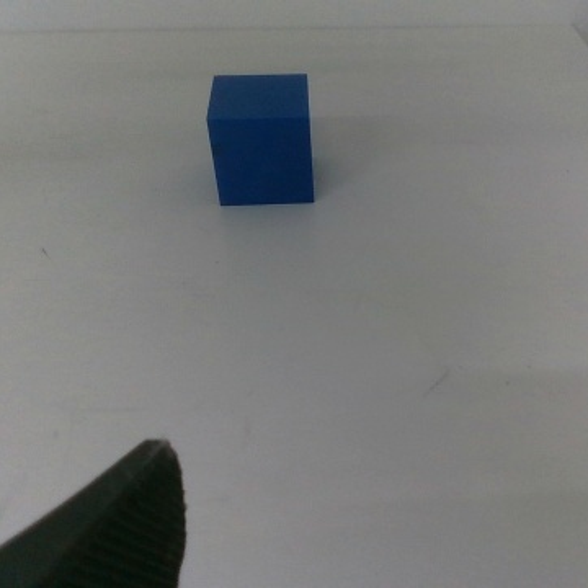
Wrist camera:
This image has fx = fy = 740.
Please tell me the depth of the blue cube as seen from the camera. Report lengths in inches. Round it. Just the number. 15
Left or right: where is the blue cube relative to the jaws? left
